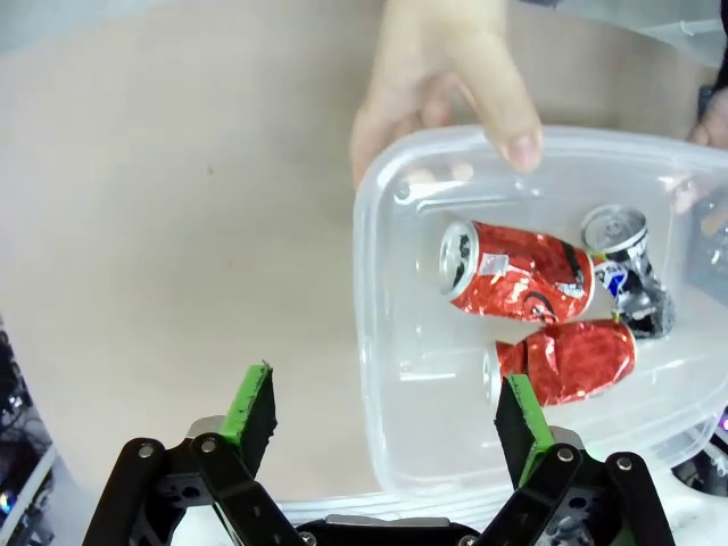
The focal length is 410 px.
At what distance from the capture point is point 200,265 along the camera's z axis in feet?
1.261

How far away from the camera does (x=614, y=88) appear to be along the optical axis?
361 millimetres

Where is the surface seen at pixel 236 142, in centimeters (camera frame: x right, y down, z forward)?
(-11.6, -12.4, 35.0)

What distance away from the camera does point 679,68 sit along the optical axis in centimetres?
35.5

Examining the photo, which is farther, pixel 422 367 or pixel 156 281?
pixel 422 367

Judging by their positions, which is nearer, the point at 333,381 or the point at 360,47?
the point at 360,47

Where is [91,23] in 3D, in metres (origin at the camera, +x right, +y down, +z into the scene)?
(-0.271, -0.254, 0.288)

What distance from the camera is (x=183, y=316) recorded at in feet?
1.311

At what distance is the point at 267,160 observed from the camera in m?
0.359

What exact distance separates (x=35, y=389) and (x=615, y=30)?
0.837 metres

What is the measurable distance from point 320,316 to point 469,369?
0.564 feet

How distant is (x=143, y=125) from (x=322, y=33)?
18.7 cm

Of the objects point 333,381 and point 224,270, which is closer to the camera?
point 224,270

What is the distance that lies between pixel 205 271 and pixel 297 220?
0.346 feet

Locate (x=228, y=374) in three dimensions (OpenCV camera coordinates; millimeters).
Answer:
(-148, 105, 426)

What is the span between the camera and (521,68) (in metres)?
0.349

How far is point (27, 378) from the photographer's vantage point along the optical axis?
0.405 m

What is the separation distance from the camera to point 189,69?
322 mm

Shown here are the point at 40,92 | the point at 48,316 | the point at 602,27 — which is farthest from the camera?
the point at 48,316

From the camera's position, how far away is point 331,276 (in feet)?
1.315

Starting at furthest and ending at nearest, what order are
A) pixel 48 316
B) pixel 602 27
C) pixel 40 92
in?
pixel 48 316 > pixel 602 27 > pixel 40 92

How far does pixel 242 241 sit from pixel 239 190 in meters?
0.049

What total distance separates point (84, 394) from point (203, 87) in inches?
15.28
